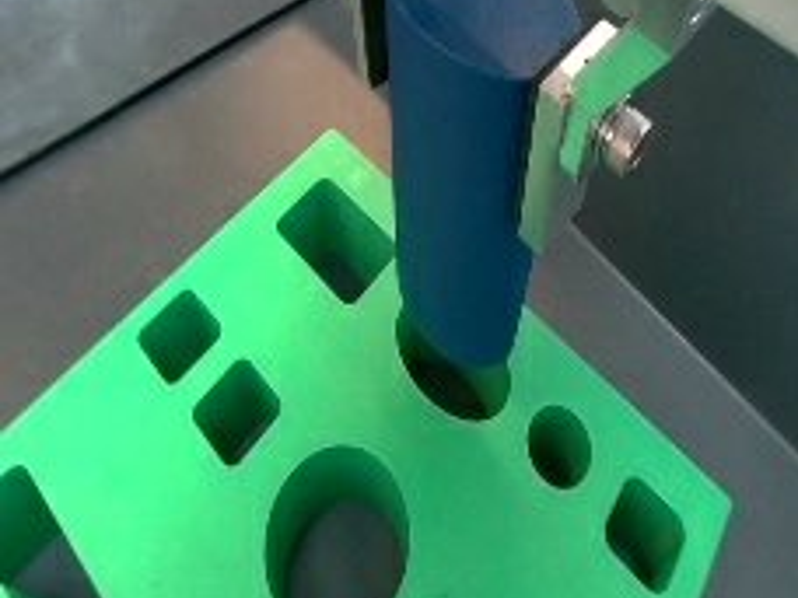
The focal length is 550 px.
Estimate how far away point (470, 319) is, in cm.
17.7
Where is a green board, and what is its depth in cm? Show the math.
Position in the image: (278, 375)
Edge pixels: (33, 407), (631, 407)
Apparent size = 631 - 33 = 598 px
Physical size: about 24.3 cm
Distance from the camera = focal length * physical size / apparent size = 550 * 24.3 / 598 = 22.3 cm
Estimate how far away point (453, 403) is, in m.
0.280
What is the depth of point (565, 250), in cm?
33.1
